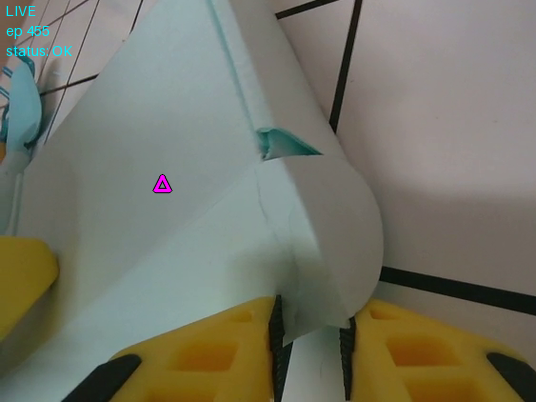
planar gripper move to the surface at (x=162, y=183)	Left 4.5 centimetres, up 2.0 centimetres
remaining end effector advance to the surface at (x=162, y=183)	3.2 centimetres
